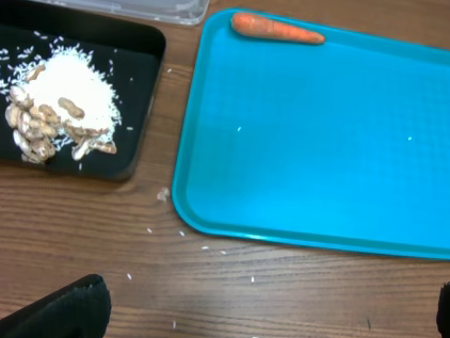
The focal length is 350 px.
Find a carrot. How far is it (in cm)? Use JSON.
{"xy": [254, 26], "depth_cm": 44.0}
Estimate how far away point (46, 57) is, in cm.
39.6
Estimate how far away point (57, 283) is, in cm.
32.0
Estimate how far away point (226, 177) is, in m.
0.386
